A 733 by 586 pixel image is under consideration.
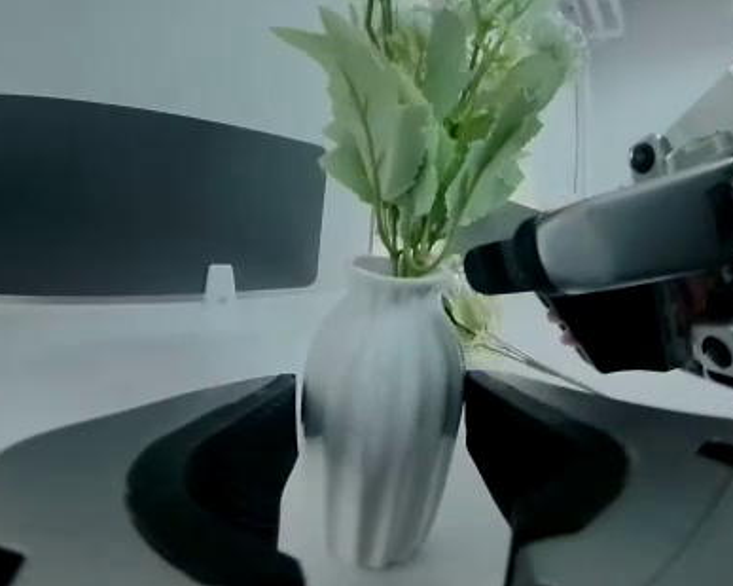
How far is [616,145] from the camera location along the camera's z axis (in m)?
1.660

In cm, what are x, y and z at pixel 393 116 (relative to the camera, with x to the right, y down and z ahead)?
(0.7, -4.5, 6.4)

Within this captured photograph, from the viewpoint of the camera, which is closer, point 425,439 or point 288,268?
point 425,439

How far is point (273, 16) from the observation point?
0.434 m

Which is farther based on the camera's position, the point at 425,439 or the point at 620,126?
the point at 620,126

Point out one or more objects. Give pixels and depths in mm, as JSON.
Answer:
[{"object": "ribbed white vase", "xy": [377, 503], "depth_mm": 84}]

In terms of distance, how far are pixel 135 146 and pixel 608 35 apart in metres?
3.049

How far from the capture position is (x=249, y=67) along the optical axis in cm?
45.0

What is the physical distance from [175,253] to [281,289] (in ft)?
0.546

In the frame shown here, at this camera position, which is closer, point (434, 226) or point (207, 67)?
point (434, 226)

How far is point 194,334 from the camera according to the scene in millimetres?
293

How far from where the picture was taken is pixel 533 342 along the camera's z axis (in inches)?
13.90

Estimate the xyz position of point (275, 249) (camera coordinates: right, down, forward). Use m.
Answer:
(-0.139, -0.064, 0.424)

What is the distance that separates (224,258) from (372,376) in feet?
1.219

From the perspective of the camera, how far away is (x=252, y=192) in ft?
1.235

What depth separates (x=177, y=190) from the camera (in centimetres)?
31.7

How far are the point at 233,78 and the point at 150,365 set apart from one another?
534 millimetres

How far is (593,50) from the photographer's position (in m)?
1.532
